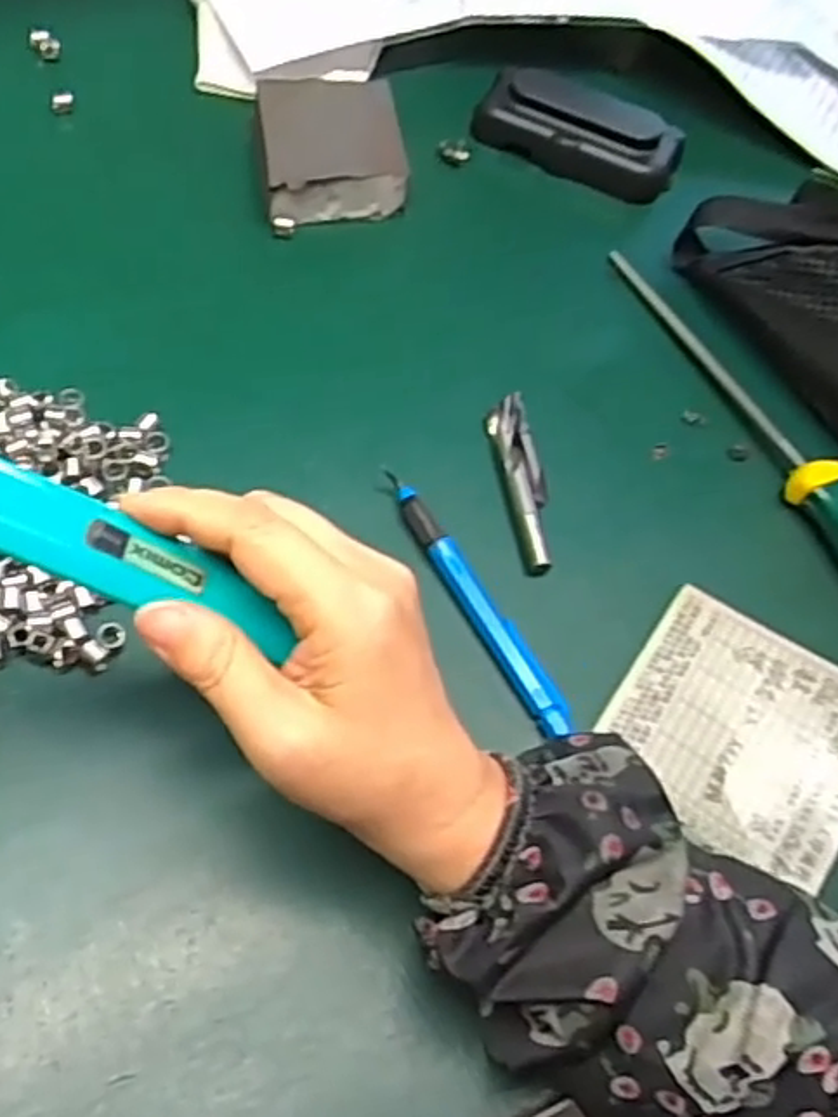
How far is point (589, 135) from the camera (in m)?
0.49
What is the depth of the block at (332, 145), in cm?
48.8
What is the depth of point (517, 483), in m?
0.40
